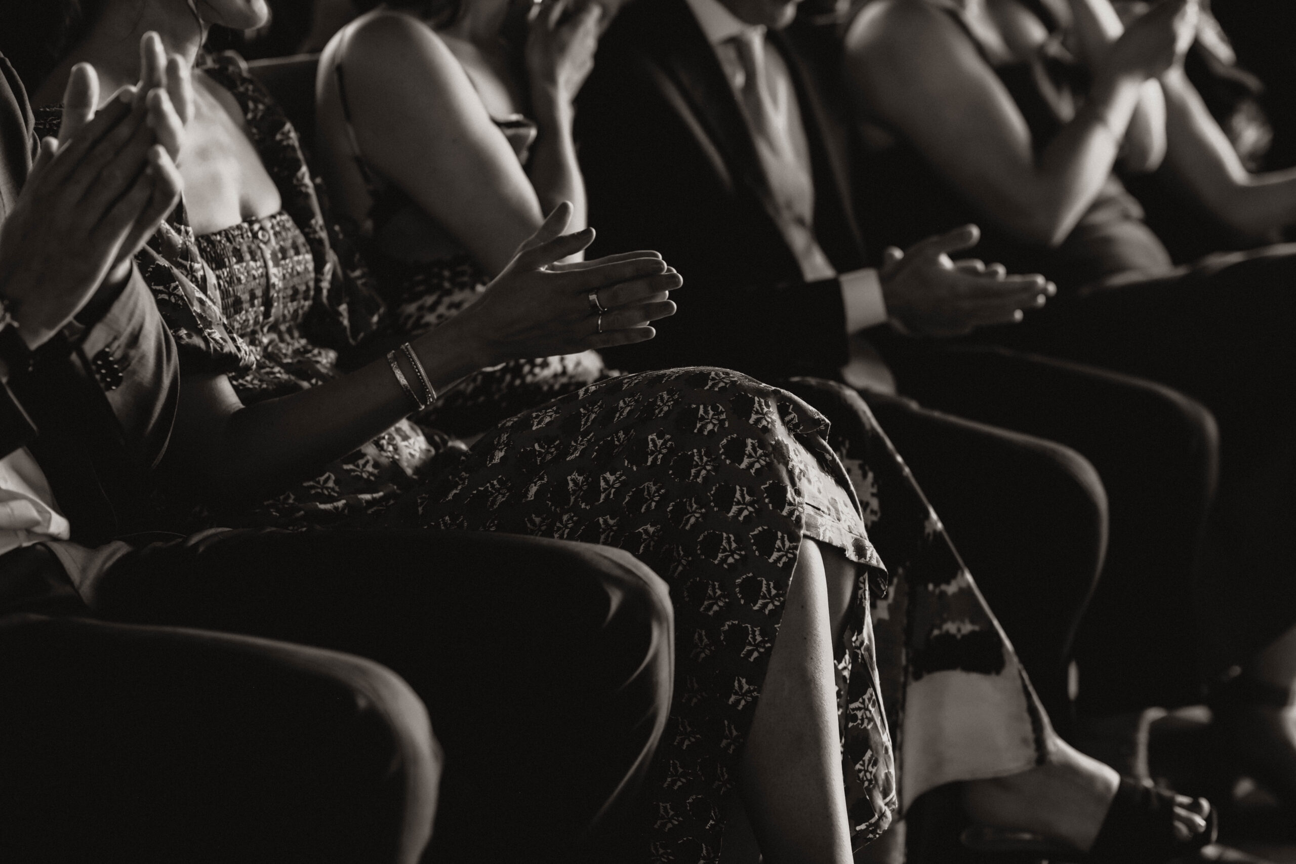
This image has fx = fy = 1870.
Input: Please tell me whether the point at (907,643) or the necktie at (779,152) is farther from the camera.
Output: The necktie at (779,152)
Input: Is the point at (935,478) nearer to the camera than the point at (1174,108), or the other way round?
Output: The point at (935,478)
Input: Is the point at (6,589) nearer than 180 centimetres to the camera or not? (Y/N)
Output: Y
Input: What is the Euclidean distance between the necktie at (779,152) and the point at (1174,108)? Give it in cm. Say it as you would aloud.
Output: Seventy-one centimetres
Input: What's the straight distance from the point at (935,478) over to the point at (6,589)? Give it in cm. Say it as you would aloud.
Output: Eighty-six centimetres
